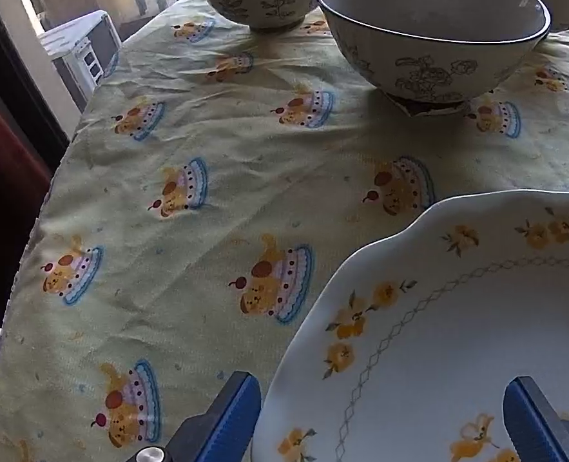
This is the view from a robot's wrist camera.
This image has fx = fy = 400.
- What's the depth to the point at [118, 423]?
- 14.2cm.
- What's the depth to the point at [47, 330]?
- 17.0cm.
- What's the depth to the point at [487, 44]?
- 13.6cm.
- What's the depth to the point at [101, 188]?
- 21.3cm.
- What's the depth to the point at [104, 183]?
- 21.5cm.
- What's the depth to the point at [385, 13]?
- 23.1cm.
